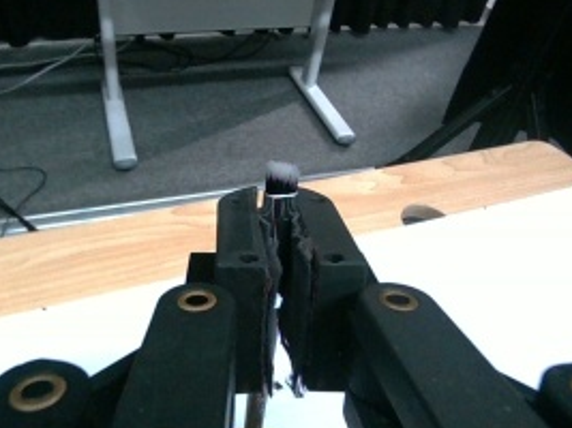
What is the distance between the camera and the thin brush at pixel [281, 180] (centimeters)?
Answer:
The thin brush at pixel [281, 180] has a depth from the camera of 10.7 centimeters.
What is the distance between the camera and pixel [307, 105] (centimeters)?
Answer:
Pixel [307, 105] has a depth from the camera of 176.3 centimeters.
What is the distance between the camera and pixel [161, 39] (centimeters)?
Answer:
Pixel [161, 39] has a depth from the camera of 197.3 centimeters.
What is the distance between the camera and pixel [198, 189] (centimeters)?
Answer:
Pixel [198, 189] has a depth from the camera of 134.4 centimeters.
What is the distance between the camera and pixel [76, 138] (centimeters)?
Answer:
Pixel [76, 138] has a depth from the camera of 142.2 centimeters.
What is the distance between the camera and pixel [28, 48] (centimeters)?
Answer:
Pixel [28, 48] has a depth from the camera of 178.1 centimeters.
